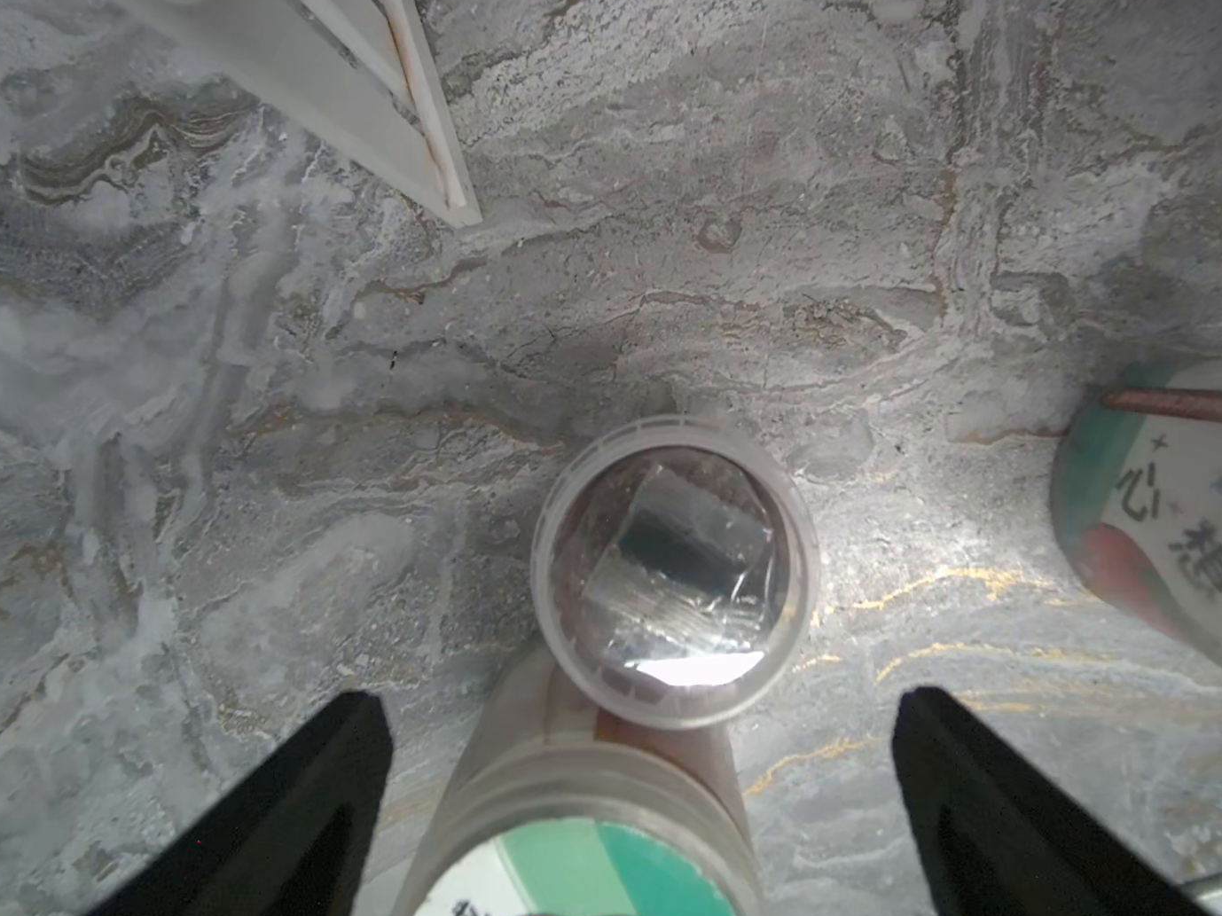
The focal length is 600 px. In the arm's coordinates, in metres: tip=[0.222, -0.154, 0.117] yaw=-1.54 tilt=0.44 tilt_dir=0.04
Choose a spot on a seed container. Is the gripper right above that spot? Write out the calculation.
Seed container: at (674, 572)
Where the gripper would land: (644, 605)
Offset right in the image ≈ 0.007 m
Offset up in the image ≈ 0.008 m
Image right, in the arm's axes = (cos(yaw), sin(yaw)) = (cos(-1.54), sin(-1.54)) = (0.031, -1.000)
Image up, in the arm's axes = (-sin(yaw), cos(yaw)) = (1.000, 0.031)
Move = offset right × image right + offset up × image up = 0.007 × (0.031, -1.000) + 0.008 × (1.000, 0.031) = (0.008, -0.007) m
New position = tip + move = (0.222, -0.154) + (0.008, -0.007) = (0.230, -0.161) m
Length of the move = √(0.008² + (-0.007)²) = 0.011 m
Lined up (within 0.02 m)? 0.011 < 0.02, so yes
